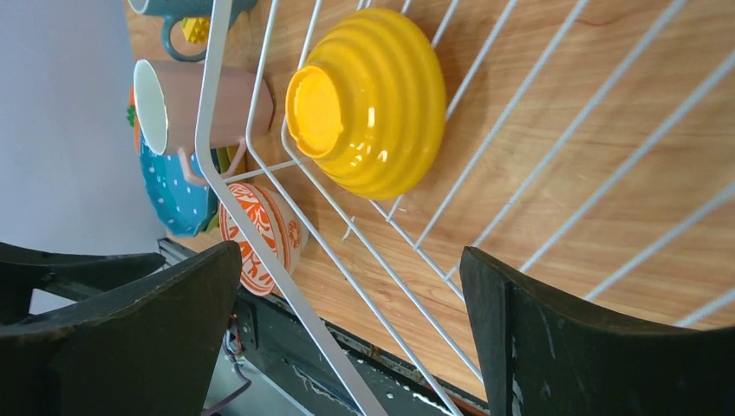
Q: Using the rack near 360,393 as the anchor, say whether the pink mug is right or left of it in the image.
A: left
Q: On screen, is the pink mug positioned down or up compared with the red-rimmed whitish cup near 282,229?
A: up
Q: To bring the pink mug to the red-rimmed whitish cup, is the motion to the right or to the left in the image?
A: right
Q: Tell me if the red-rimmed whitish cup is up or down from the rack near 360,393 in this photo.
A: up
